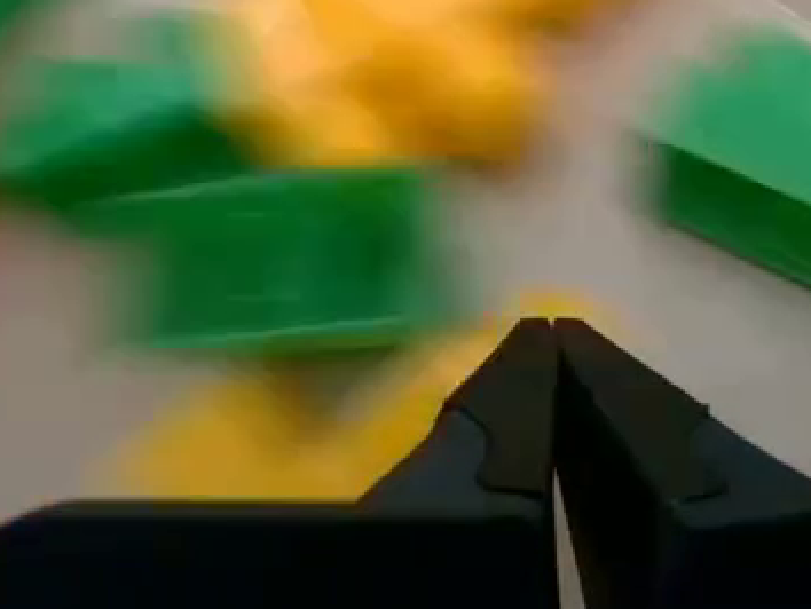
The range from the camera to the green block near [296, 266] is 146 mm.
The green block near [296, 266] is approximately 36 mm in width.
